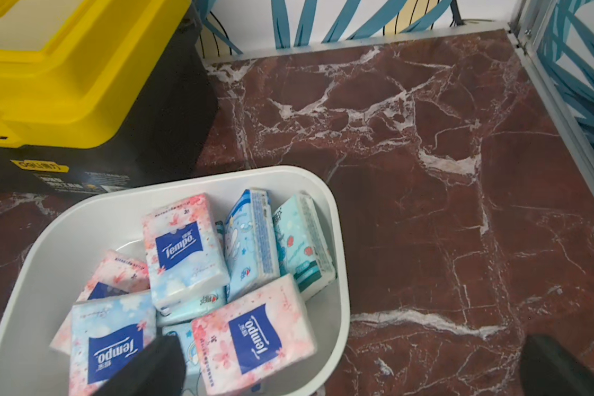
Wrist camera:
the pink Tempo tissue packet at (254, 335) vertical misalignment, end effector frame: 12.9 cm down
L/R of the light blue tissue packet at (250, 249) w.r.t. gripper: left
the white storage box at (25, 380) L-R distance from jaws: 22.6 cm left
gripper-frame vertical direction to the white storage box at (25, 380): down
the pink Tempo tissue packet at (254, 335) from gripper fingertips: 17.8 cm
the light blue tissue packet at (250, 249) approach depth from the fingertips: 15.6 cm
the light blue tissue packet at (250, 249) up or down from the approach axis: down
